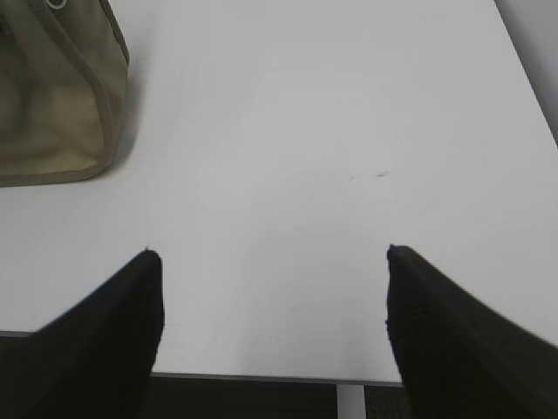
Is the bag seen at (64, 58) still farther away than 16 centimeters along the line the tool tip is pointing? Yes.
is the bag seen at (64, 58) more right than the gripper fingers No.
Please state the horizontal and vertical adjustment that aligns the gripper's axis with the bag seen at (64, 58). 15.3 centimeters left; 3.2 centimeters up.
